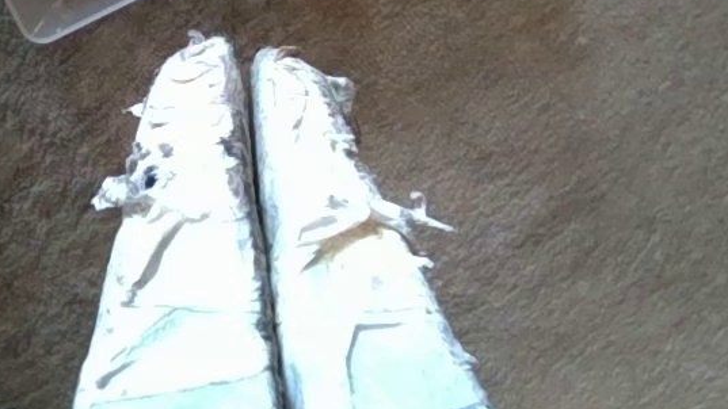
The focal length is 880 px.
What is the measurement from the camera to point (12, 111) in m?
0.483

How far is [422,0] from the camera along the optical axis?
1.687 ft

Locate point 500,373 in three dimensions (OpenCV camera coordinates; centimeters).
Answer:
(8.3, 10.8, 60.9)

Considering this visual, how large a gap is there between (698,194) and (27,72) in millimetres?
418

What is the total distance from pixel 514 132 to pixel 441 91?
0.052 m

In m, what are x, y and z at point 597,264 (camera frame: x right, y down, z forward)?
(0.140, 0.036, 0.596)

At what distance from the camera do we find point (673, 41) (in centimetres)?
55.8

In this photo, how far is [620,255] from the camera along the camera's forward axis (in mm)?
598

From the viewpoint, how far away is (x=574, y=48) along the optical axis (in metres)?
0.544

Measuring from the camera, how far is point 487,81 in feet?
1.768

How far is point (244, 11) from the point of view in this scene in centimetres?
49.3

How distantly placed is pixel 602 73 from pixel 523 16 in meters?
0.061

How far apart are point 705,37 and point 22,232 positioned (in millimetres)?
425

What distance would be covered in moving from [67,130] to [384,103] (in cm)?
18.9

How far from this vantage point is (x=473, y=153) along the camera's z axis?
552 millimetres

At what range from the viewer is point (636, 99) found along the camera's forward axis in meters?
0.565

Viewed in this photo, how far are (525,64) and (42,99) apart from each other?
285mm

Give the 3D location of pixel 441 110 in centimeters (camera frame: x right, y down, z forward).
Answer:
(4.3, -5.7, 53.8)
